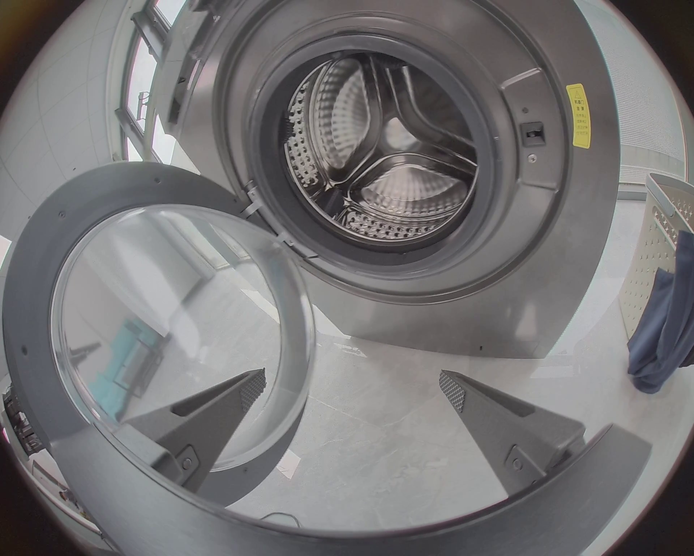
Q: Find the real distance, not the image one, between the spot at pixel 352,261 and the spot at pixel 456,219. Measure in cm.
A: Around 18.1 cm.
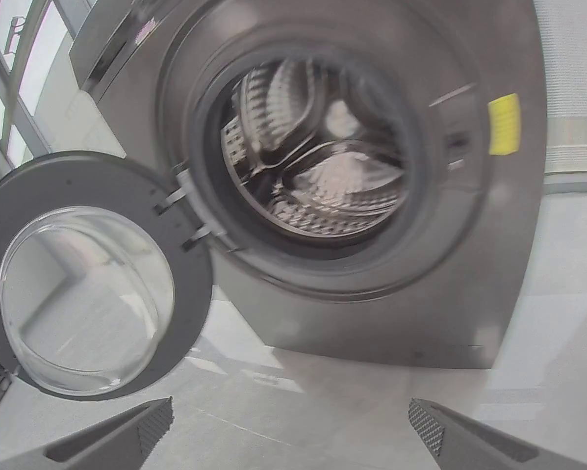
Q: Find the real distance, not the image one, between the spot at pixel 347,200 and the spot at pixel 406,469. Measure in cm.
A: Around 56.5 cm.
